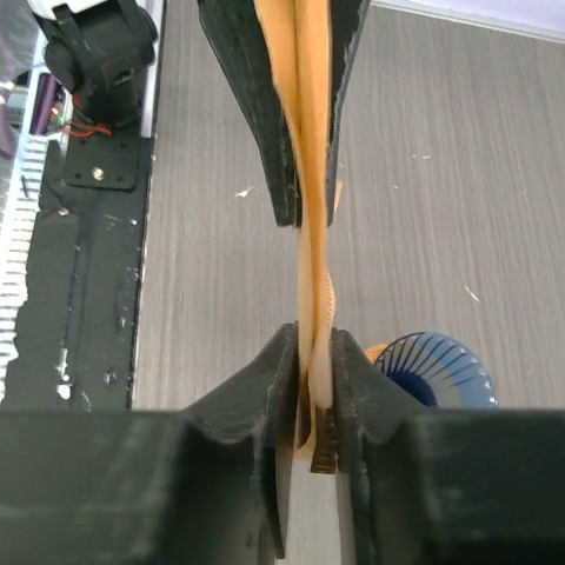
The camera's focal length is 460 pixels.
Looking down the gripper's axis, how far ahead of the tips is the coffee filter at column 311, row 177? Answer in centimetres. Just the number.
0.5

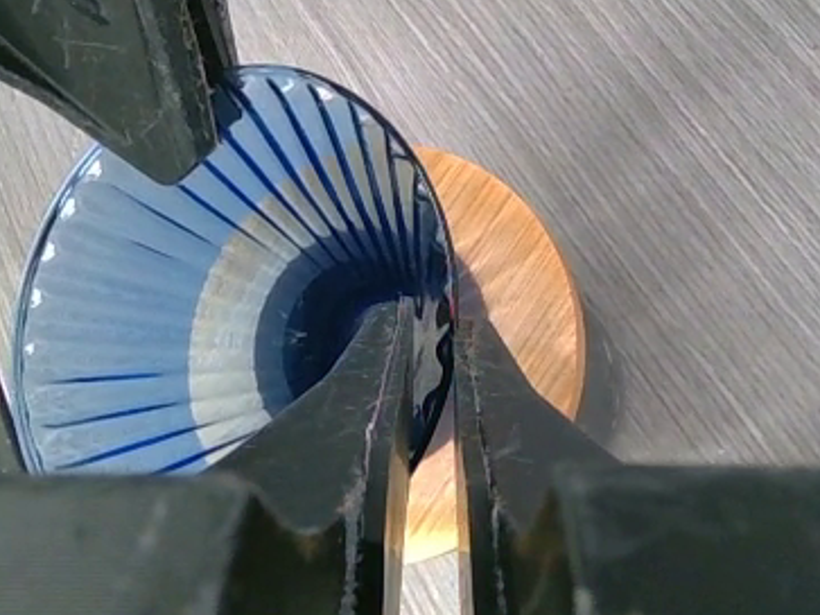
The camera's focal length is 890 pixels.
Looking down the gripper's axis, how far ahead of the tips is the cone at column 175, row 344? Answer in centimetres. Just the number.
2.5

